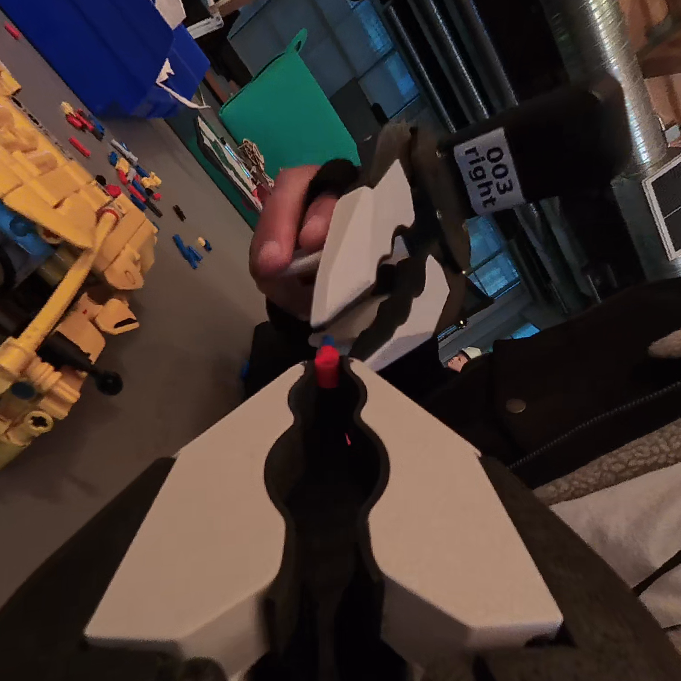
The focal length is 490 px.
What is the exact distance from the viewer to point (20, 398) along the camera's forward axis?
142 mm

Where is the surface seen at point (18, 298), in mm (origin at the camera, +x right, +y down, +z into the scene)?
(-109, -13, 167)

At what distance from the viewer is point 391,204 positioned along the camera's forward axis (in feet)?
0.69

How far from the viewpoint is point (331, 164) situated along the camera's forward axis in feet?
0.77

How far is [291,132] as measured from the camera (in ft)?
4.57

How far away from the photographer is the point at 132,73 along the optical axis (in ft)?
1.49

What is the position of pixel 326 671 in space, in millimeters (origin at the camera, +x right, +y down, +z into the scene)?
(-6, 136, 181)

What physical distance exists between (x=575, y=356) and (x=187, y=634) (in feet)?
1.16

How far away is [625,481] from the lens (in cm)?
28.3

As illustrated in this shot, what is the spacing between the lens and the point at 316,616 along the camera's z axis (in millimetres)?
202

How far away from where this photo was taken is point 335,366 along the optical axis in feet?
0.44

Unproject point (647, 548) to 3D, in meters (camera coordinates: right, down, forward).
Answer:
(0.163, 0.111, 0.246)

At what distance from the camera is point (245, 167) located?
117.5 centimetres
